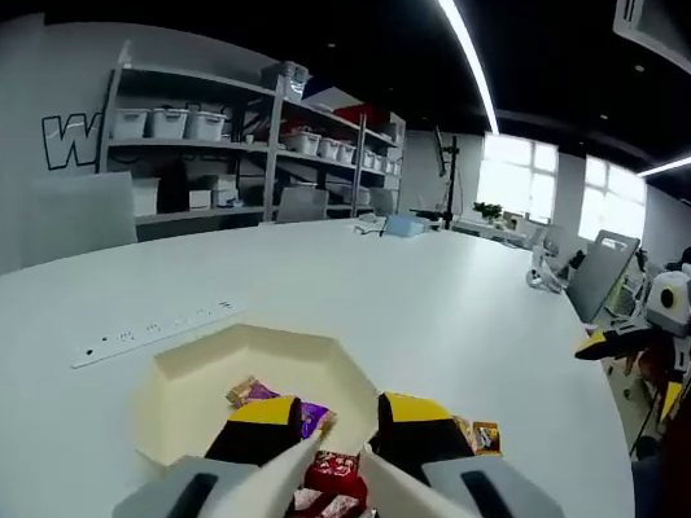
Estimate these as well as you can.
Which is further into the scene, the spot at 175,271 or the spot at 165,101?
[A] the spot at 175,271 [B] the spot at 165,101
B
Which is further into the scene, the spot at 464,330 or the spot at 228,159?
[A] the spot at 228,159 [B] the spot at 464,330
A
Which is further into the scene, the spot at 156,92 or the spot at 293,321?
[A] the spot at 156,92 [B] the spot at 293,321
A
